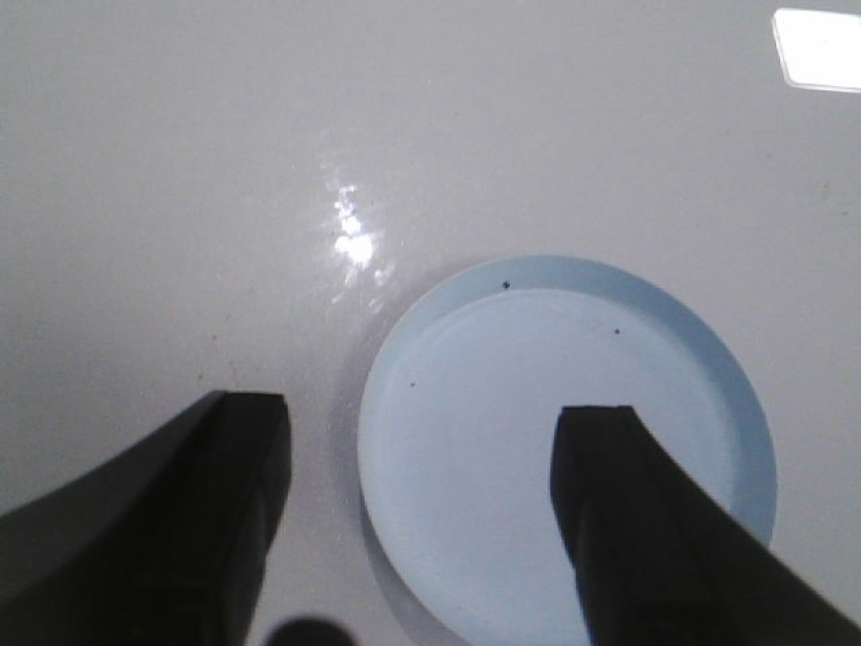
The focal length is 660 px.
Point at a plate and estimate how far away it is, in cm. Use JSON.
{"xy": [518, 339], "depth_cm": 32.9}
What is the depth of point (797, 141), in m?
0.40
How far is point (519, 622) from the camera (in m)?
0.27
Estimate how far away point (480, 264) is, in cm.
33.5
